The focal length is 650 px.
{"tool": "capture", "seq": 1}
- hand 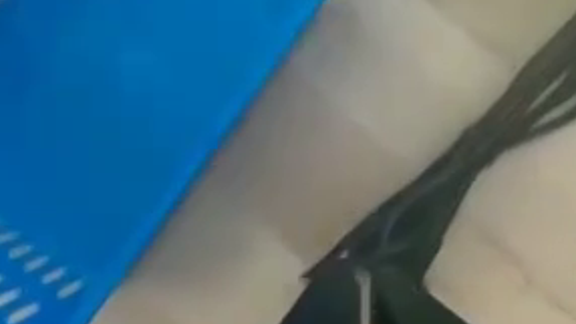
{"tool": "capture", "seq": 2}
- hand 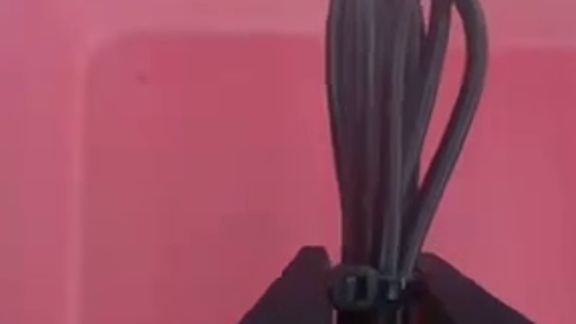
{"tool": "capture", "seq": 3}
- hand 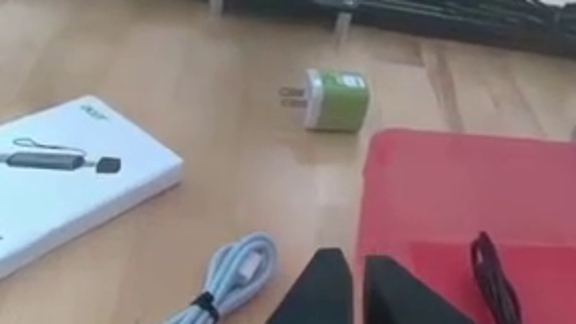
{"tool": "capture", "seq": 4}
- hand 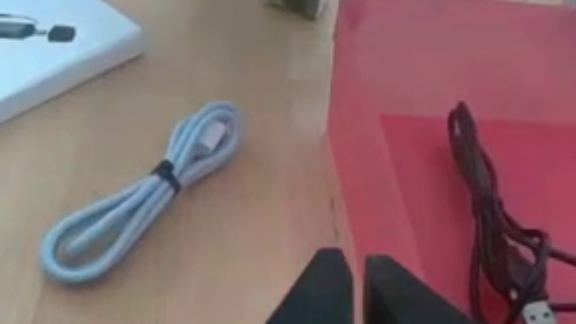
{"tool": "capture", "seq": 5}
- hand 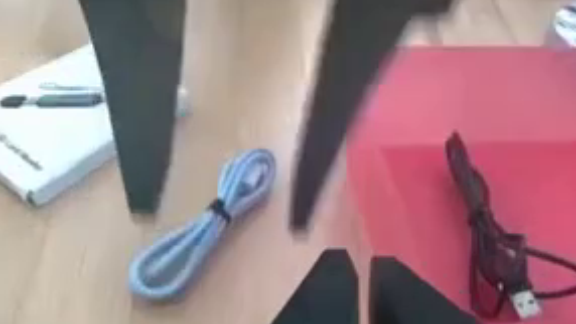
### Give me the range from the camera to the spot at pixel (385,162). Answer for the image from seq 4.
The camera depth at the spot at pixel (385,162) is 0.228 m.

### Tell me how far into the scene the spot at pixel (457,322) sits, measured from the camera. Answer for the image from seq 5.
Along the camera's viewing axis, the spot at pixel (457,322) is 0.077 m out.

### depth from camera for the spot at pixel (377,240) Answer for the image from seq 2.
The distance between the lens and the spot at pixel (377,240) is 0.097 m.

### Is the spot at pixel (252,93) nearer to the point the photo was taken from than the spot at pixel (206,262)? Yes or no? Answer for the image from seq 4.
no

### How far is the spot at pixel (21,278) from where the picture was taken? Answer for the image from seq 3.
The estimated depth of the spot at pixel (21,278) from the camera is 0.300 m.

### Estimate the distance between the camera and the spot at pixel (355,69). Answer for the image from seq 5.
From the lens, the spot at pixel (355,69) is about 0.167 m away.

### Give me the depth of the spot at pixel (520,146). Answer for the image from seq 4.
The distance from the camera to the spot at pixel (520,146) is 0.344 m.

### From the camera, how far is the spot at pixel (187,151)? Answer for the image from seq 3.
The distance from the camera to the spot at pixel (187,151) is 0.395 m.

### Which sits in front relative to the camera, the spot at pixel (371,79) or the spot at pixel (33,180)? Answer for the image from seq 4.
Comparing how far the spot at pixel (371,79) and the spot at pixel (33,180) are from the camera, the nearer is the spot at pixel (33,180).

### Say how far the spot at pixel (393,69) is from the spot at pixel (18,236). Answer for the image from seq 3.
The spot at pixel (393,69) and the spot at pixel (18,236) are 0.319 m apart.

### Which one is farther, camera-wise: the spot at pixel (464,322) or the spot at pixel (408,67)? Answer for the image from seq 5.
In terms of distance to the camera, between the spot at pixel (464,322) and the spot at pixel (408,67) the larger belongs to the spot at pixel (408,67).

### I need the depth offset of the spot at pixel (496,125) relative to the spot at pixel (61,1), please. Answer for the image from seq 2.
The spot at pixel (496,125) sits deeper in the scene than the spot at pixel (61,1), by 0.039 m.

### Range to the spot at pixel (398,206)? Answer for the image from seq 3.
From the lens, the spot at pixel (398,206) is about 0.341 m away.

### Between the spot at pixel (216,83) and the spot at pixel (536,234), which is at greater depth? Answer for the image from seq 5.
Depth comparison of the spot at pixel (216,83) and the spot at pixel (536,234): the farther is the spot at pixel (216,83).

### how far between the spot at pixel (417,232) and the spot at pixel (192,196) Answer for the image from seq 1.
The vector from the spot at pixel (417,232) to the spot at pixel (192,196) has a length of 0.078 m.

